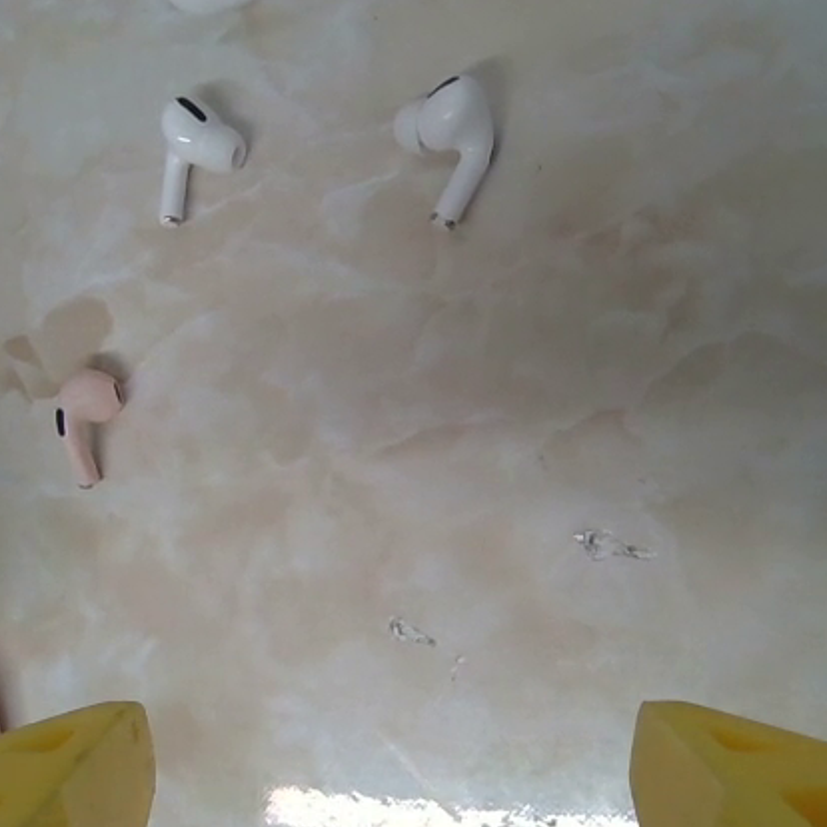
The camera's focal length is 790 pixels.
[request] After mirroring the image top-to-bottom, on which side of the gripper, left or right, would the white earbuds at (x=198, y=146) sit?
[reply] Left
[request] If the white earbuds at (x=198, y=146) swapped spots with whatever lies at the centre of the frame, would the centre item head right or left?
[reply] Left
